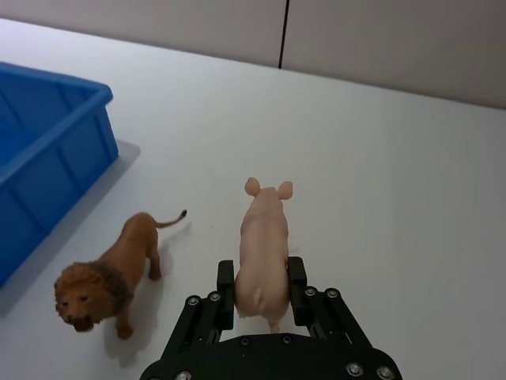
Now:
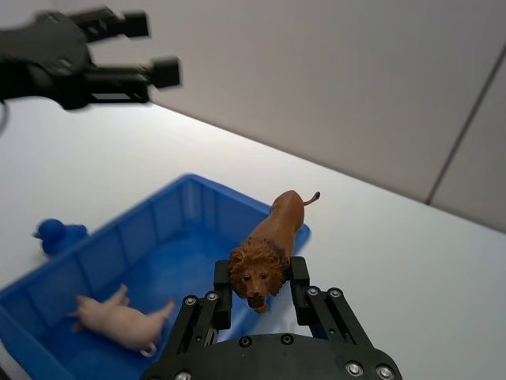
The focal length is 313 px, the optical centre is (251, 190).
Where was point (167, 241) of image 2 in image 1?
out of view
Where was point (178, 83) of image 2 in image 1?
out of view
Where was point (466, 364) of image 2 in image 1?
[302, 193]
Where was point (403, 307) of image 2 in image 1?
[245, 160]
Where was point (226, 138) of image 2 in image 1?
[48, 36]
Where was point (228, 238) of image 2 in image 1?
[41, 135]
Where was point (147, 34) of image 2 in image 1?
out of view
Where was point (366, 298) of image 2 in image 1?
[205, 160]
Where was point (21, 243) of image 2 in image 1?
out of view
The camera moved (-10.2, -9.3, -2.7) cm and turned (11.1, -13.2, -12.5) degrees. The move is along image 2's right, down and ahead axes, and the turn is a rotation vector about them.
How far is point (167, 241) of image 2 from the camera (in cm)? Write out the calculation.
Match in image 1: out of view, so can't triangulate
Depth by eye ≈ 39.6 cm
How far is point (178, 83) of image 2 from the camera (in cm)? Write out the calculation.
Match in image 1: out of view, so can't triangulate
Depth by eye ≈ 21.7 cm
